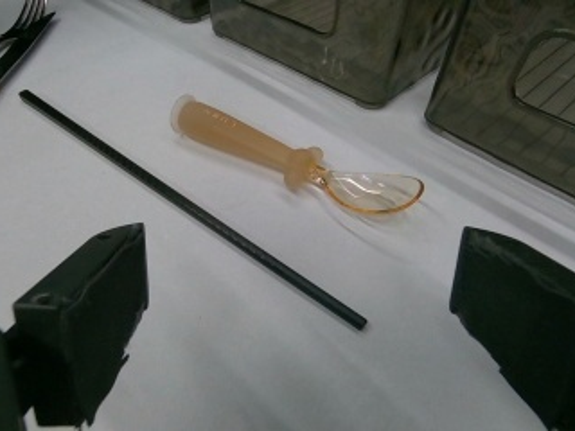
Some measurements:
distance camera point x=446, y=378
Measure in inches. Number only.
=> 5.1
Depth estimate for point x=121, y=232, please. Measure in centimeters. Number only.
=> 8.5
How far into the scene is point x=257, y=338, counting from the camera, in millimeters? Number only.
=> 137
